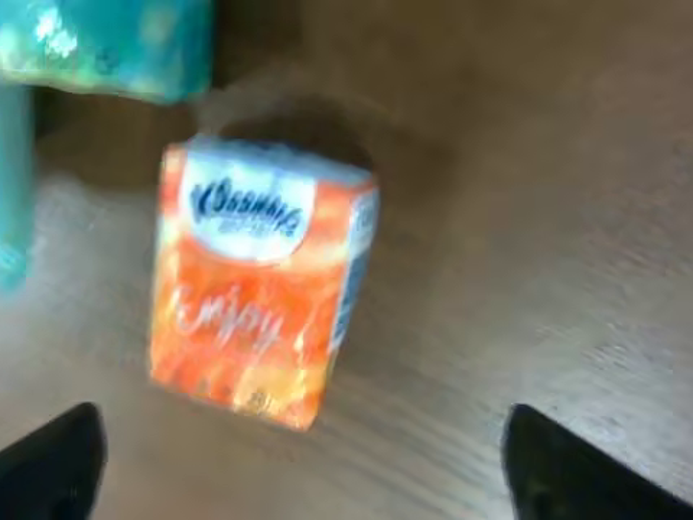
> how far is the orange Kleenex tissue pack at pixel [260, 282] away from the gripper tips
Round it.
Roughly 4 cm.
